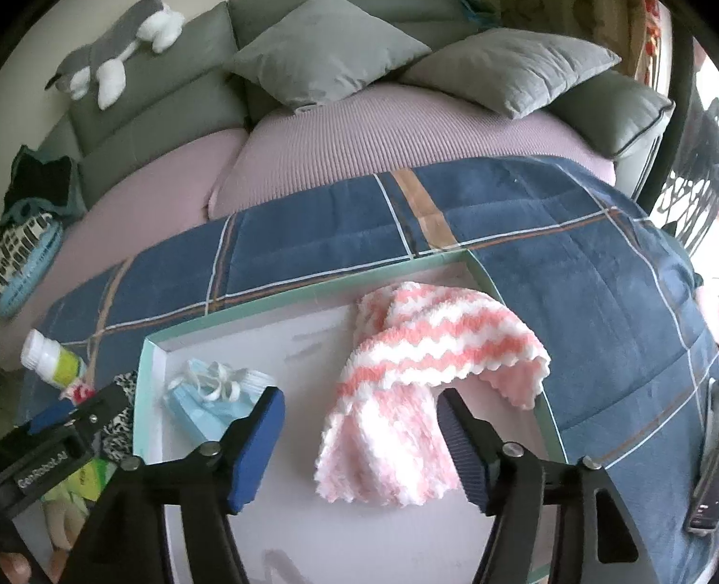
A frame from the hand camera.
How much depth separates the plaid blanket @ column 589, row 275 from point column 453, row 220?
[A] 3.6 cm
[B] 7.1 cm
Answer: B
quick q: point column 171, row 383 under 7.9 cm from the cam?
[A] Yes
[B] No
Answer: B
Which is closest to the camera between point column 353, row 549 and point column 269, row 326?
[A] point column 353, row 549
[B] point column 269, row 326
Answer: A
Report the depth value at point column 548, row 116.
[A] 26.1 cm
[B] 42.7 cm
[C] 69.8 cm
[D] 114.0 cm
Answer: B
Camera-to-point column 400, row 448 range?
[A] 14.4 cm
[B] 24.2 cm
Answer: A
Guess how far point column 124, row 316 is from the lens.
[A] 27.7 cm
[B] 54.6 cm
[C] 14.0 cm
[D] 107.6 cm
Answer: A
